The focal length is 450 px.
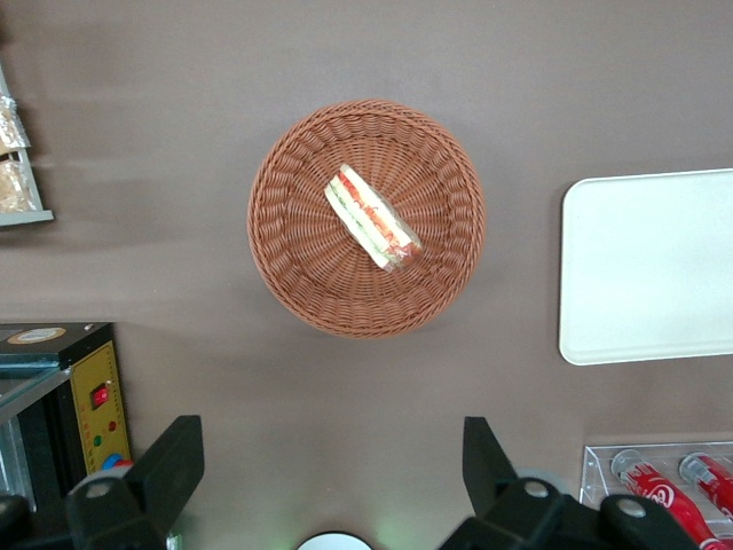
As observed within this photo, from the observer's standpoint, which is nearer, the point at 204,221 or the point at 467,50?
the point at 467,50

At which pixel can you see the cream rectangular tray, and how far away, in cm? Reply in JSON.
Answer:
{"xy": [653, 269], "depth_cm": 62.1}

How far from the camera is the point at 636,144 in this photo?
0.583 metres

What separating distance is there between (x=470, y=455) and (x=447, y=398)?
542mm

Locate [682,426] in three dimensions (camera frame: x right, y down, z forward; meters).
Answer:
(0.479, 0.224, 0.677)

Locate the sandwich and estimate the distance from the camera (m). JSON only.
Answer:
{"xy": [369, 219], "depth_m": 0.504}

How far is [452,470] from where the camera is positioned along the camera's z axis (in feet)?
2.250

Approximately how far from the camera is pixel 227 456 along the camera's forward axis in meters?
0.673

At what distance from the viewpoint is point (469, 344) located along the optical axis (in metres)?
0.641

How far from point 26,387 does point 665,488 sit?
80.5 centimetres

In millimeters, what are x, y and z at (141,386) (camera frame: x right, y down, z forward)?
(-333, 154, 644)

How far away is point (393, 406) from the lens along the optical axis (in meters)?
0.660

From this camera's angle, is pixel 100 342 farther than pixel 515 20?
Yes

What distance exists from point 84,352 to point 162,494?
52.1cm

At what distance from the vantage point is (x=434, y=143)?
1.756 feet

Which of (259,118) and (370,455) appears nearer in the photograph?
(259,118)

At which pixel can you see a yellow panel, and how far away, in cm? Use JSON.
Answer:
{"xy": [86, 395], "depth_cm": 54.5}

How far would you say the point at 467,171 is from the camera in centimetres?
53.2

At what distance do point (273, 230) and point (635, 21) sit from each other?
0.525 meters

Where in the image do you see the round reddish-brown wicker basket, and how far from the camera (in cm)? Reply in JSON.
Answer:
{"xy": [288, 269], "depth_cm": 58.9}

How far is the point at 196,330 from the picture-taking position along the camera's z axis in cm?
62.7
